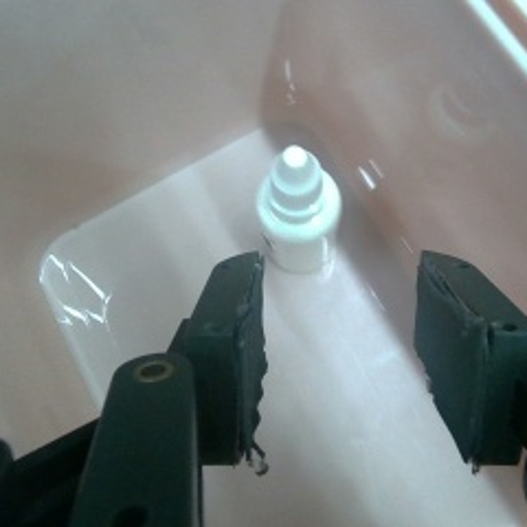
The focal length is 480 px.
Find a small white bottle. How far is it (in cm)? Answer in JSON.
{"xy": [299, 203], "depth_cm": 14.8}
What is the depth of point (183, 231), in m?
0.216
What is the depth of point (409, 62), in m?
0.136
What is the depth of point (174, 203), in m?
0.219
